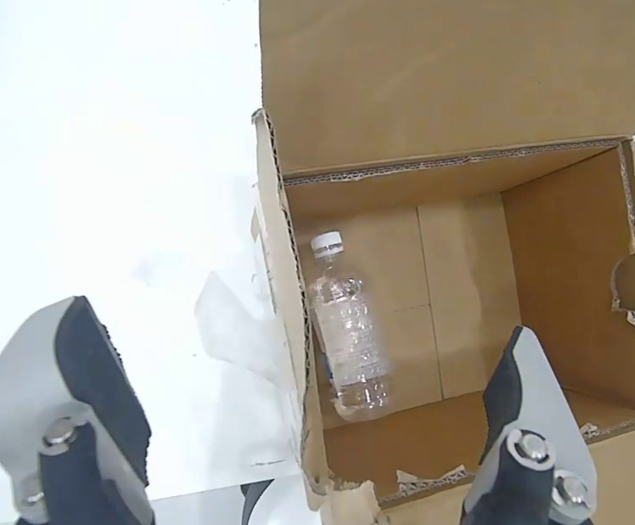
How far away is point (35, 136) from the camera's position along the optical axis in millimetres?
387

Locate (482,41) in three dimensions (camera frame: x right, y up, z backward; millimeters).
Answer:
(89, 119, -231)

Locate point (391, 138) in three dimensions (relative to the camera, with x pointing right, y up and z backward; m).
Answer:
(0.047, 0.079, -0.272)

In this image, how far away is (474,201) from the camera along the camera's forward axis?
0.480 m

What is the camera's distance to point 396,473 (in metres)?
0.292

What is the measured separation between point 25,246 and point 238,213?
205 mm

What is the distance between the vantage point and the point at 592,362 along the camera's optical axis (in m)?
0.385

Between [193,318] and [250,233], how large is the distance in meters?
0.105

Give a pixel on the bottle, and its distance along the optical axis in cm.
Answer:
(349, 329), 38.5 cm

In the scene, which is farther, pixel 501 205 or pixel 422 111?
pixel 501 205

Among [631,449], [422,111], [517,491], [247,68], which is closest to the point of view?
[517,491]

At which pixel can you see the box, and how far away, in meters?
(566, 268), 0.410 meters

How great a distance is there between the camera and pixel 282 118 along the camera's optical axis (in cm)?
23.7

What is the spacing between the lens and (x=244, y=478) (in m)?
0.399

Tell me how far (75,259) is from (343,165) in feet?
0.916

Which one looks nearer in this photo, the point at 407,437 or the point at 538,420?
the point at 538,420

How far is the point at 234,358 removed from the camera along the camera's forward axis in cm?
41.0

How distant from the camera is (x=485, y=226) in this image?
48.0 centimetres

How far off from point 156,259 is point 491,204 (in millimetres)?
376
